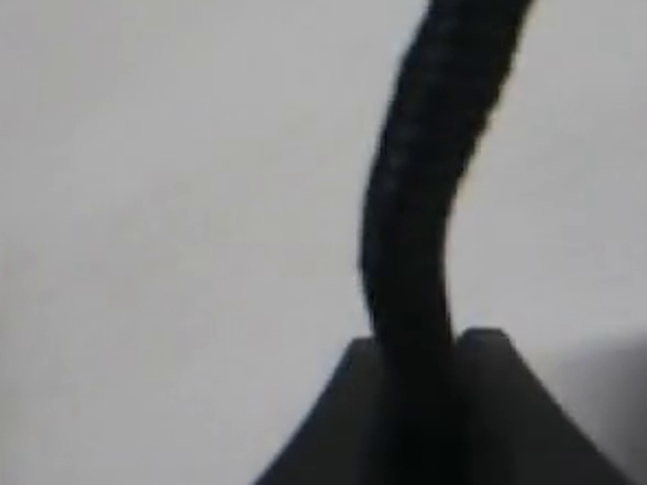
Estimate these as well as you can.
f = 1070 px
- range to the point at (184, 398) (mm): 197
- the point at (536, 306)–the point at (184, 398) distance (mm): 76
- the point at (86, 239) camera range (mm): 222
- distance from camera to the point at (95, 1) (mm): 226
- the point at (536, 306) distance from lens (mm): 147
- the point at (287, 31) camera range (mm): 185
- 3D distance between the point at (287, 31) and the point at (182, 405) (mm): 69
